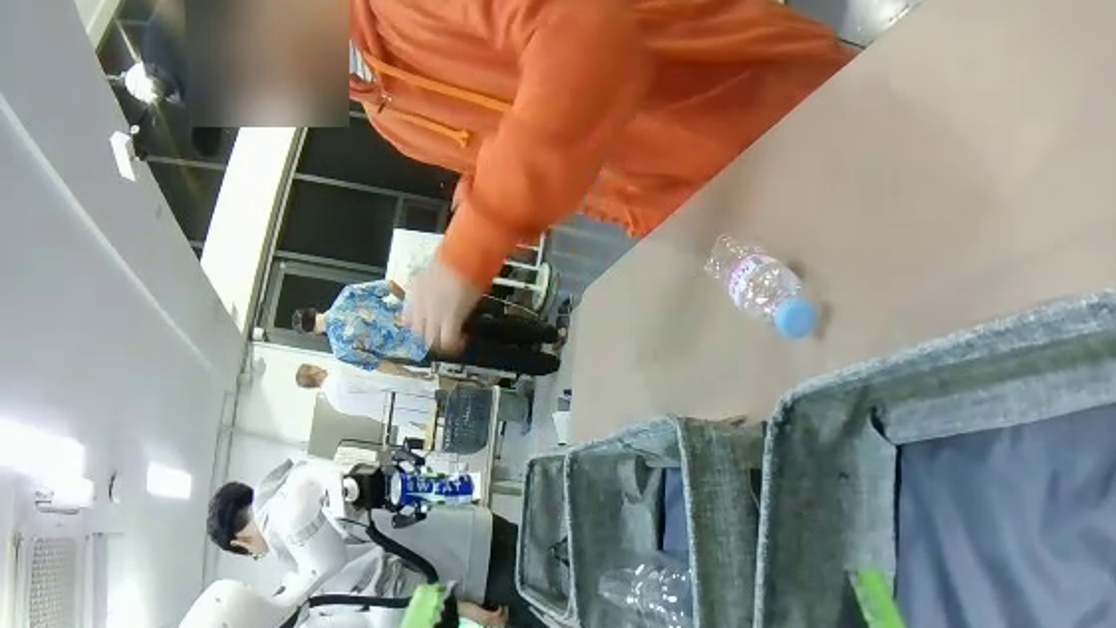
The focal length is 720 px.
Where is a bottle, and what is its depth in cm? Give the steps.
Pixel: (765, 289)
Edge pixels: (746, 313), (781, 262)
Apparent size = √((781 - 746)² + (313 - 262)²) = 62 px
Physical size ≈ 5.3 cm
Depth = focal length · physical size / apparent size = 720 · 5.3 / 62 = 61.5 cm
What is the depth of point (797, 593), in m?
0.460
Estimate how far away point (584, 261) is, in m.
4.575
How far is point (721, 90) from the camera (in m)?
0.821
